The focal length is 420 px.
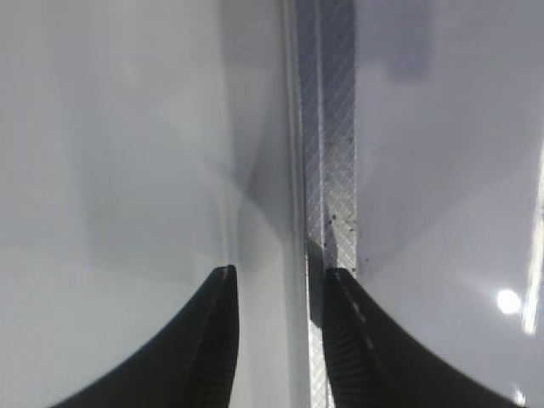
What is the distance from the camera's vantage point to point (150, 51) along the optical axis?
0.100m

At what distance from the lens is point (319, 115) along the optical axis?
0.107m

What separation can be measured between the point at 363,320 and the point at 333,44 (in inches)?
2.52

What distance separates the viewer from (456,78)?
0.105 metres

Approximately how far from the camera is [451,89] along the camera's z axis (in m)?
0.106

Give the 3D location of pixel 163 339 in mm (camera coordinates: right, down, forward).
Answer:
(-21, 28, 81)

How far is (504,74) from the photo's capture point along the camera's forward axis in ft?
0.344

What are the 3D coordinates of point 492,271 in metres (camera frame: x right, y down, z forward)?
(0.065, 0.024, 0.125)

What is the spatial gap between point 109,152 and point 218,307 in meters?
0.048

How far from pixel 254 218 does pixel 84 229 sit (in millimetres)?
46

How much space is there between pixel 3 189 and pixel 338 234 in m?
0.088

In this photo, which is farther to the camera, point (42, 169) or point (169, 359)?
point (42, 169)

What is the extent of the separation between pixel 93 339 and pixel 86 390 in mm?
66

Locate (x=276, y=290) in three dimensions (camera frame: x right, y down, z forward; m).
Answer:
(0.001, 0.029, 0.123)

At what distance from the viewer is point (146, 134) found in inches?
4.17

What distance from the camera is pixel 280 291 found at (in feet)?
0.406

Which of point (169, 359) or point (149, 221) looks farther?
point (149, 221)

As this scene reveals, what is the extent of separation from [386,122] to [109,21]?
7.1 centimetres

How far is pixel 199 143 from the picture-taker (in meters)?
0.107

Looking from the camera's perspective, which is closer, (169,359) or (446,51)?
(169,359)

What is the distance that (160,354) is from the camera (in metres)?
0.075
